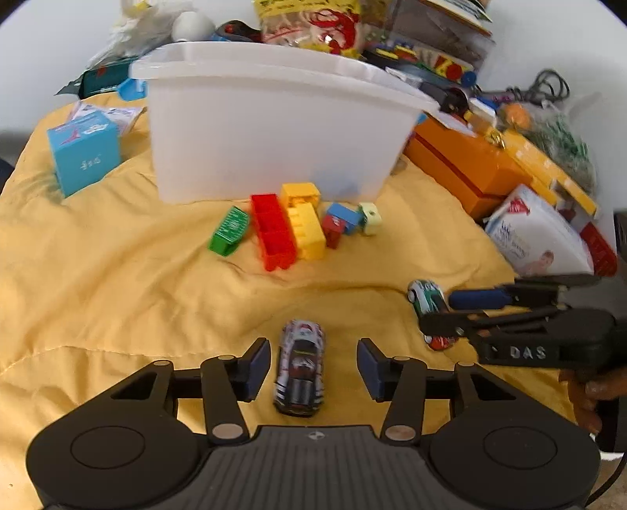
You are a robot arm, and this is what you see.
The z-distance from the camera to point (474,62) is 19.0 inches.
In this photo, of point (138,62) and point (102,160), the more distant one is point (102,160).
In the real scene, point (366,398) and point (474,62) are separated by 30.1 inches, point to point.
